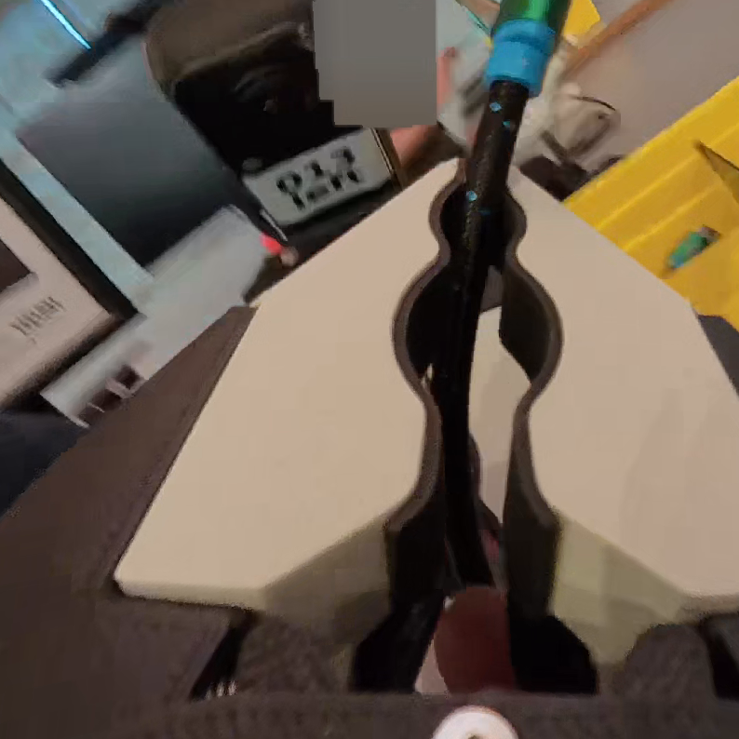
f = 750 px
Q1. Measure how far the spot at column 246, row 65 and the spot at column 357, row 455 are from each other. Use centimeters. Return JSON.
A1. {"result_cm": 12.2}

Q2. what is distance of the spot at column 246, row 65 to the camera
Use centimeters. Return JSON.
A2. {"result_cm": 16.7}

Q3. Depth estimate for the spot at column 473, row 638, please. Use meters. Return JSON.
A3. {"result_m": 0.151}

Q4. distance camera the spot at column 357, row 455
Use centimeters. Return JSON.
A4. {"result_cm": 7.9}

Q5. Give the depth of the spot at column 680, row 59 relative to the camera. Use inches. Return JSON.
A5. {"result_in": 42.0}

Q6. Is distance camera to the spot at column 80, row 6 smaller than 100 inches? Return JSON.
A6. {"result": false}

